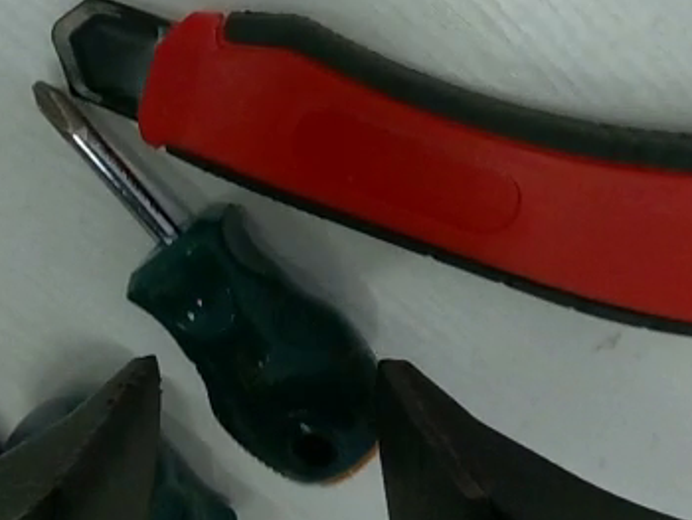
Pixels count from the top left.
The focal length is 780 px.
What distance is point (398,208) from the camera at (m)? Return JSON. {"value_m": 0.144}
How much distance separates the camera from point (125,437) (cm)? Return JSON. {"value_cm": 11.2}
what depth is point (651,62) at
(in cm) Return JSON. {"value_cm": 15.3}
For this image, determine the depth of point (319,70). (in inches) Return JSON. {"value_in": 5.3}
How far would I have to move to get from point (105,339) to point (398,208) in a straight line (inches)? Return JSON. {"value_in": 3.0}
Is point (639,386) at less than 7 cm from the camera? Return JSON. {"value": false}
